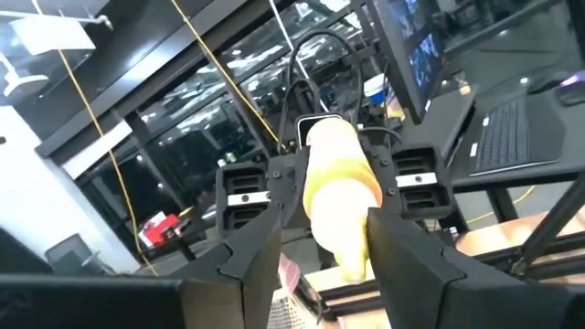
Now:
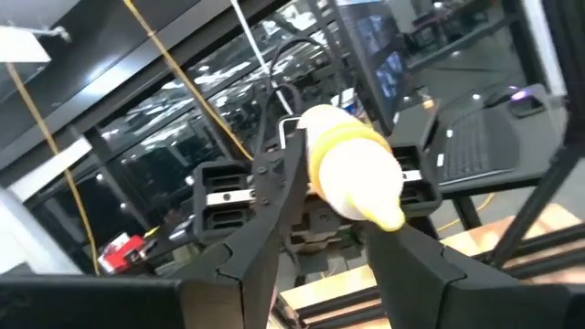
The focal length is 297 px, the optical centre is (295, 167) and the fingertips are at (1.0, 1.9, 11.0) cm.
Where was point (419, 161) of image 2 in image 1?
[435, 163]
